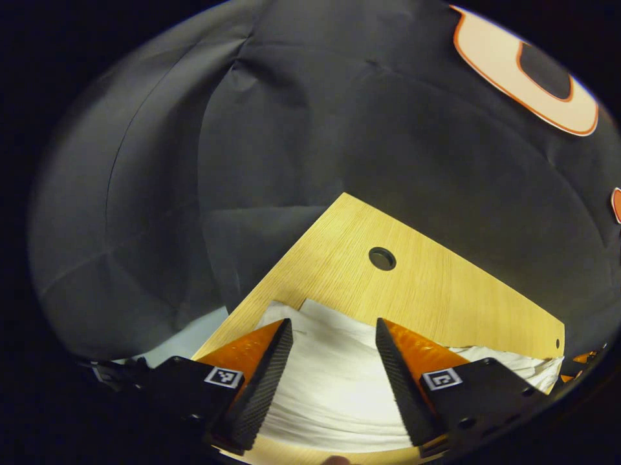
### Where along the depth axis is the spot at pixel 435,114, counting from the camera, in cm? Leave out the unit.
28.3

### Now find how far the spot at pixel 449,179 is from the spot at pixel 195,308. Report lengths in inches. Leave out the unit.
34.9

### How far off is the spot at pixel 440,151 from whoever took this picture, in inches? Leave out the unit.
13.0

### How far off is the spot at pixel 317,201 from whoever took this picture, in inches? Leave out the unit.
21.1

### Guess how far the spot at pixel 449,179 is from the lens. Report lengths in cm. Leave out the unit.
35.9

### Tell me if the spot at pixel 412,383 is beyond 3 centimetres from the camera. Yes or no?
Yes.

